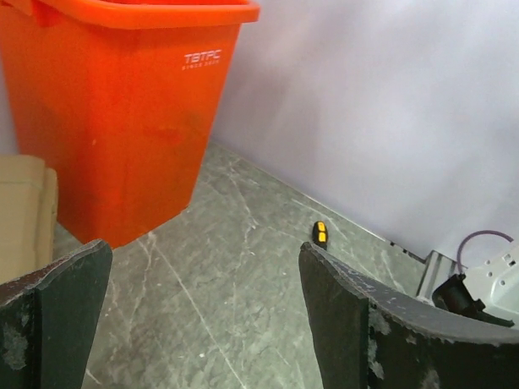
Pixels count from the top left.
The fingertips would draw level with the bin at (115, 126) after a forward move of 0.278 metres.
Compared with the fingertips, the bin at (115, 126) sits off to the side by 0.125 metres to the left.
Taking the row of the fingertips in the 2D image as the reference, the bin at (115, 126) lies above it.
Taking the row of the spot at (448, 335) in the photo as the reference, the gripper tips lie above it.
